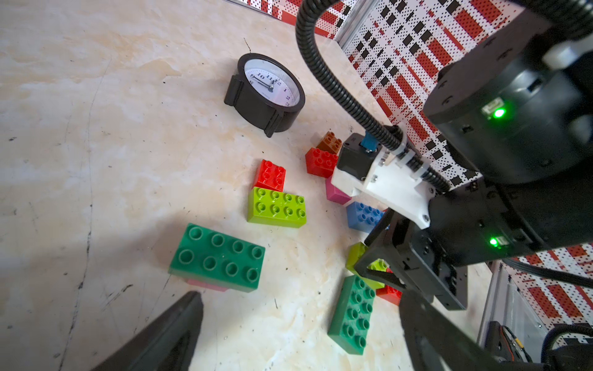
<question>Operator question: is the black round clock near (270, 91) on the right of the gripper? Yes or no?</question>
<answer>No.</answer>
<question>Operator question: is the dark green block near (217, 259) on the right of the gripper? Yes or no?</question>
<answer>No.</answer>
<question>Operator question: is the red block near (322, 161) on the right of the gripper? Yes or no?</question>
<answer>Yes.</answer>
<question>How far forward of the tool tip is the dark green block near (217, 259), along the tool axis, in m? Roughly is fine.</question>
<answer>In the pointing direction, the distance still to close between the jaws and the dark green block near (217, 259) is 0.05 metres.</answer>
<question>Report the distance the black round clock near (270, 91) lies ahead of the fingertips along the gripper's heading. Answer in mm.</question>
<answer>Counting only the direction the gripper points, the black round clock near (270, 91) is ahead of the jaw tips by 265 millimetres.</answer>
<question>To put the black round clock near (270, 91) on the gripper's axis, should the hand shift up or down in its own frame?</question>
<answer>For pointing at the black round clock near (270, 91), the required vertical shift in the gripper frame is up.</answer>
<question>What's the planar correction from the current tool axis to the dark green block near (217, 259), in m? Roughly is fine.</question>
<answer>To center the dark green block near (217, 259) on the tool axis, the gripper moves 0.06 metres to the left and 0.03 metres down.</answer>
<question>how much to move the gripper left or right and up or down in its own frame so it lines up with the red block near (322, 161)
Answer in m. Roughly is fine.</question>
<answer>To center the red block near (322, 161) on the tool axis, the gripper moves 0.03 metres to the right and 0.02 metres down.</answer>
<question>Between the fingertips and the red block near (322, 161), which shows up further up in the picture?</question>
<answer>The red block near (322, 161) is further up in the picture.</answer>
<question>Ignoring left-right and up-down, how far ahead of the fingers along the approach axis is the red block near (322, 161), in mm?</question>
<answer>Projected onto the approach axis, the distance from the fingertips to the red block near (322, 161) comes to 216 millimetres.</answer>
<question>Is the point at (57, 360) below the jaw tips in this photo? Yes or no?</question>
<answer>Yes.</answer>
